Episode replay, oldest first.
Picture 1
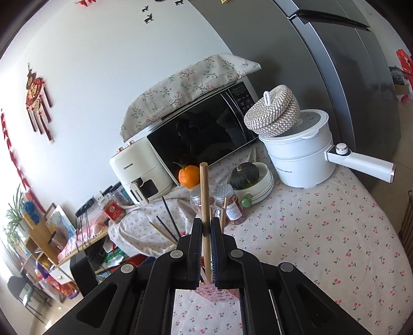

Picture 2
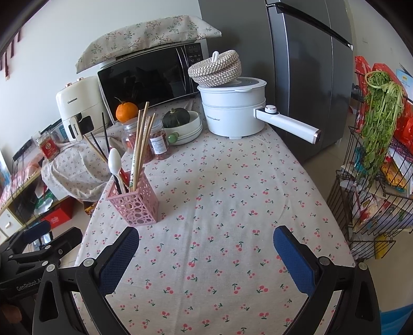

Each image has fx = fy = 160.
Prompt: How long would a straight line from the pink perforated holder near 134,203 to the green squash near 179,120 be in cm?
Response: They're about 34.0 centimeters apart.

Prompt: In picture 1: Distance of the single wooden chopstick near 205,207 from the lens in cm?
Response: Estimated at 12.5 centimeters.

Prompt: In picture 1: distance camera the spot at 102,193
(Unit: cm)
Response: 87.0 centimeters, roughly.

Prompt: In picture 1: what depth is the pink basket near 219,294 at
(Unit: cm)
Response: Approximately 24.1 centimeters.

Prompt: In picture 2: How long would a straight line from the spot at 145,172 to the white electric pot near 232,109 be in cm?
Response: Straight line: 32.2 centimeters.

